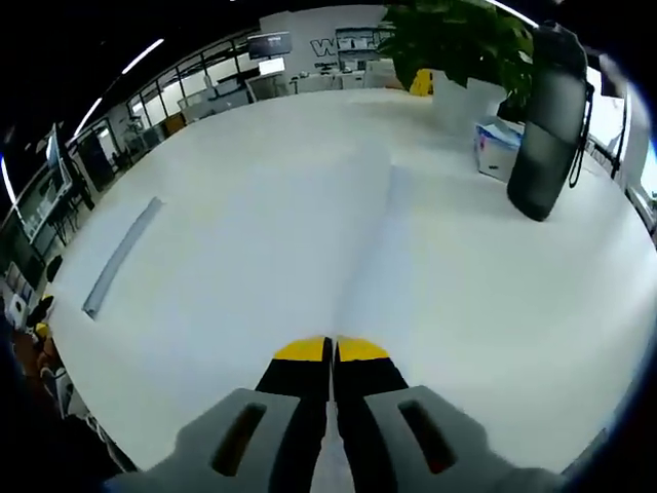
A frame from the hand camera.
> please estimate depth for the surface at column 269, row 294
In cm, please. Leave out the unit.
14.9
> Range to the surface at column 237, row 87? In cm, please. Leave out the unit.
343.1
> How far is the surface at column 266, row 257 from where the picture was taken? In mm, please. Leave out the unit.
174
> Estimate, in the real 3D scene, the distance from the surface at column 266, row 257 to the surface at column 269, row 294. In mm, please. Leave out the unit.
36
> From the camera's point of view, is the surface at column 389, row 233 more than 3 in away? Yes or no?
yes
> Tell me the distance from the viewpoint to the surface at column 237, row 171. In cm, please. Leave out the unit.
30.1
